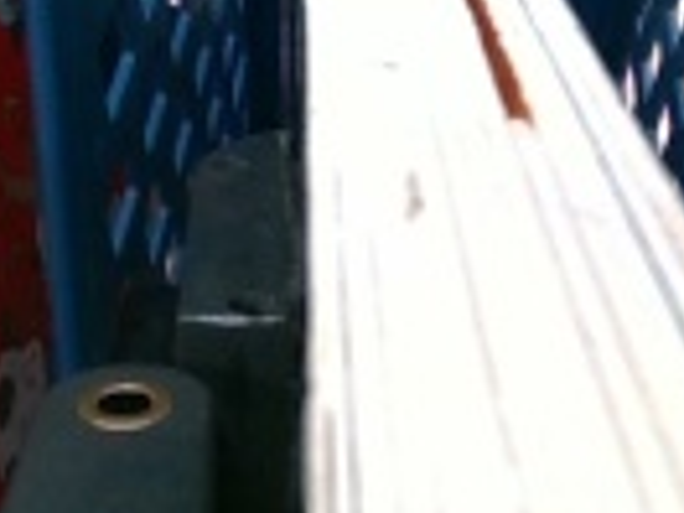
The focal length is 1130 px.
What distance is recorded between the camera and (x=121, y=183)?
13.5cm

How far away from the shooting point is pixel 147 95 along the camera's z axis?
150 mm

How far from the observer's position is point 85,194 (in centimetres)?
12.1

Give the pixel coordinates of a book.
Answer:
(479, 313)

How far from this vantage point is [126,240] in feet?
0.460

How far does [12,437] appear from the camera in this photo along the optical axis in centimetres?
19.4

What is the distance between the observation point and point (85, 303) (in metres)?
0.115

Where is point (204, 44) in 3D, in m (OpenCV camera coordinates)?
(-0.023, -0.036, 0.186)

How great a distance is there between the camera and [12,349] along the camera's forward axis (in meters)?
0.195

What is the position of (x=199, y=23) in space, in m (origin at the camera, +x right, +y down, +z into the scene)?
(-0.023, -0.038, 0.180)

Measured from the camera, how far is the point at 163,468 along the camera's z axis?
2.77 inches
